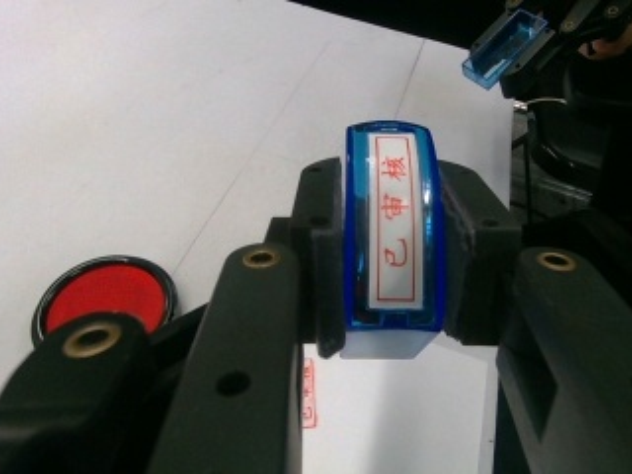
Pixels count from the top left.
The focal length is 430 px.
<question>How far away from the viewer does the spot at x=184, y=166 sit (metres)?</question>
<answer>0.32m.</answer>
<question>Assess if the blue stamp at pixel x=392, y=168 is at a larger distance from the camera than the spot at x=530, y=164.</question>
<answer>No.</answer>
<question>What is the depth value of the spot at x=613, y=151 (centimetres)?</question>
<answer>34cm.</answer>
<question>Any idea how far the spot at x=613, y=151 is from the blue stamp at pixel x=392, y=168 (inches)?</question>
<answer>14in.</answer>
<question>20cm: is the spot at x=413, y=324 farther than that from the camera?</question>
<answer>No.</answer>
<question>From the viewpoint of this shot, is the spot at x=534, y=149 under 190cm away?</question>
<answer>Yes.</answer>
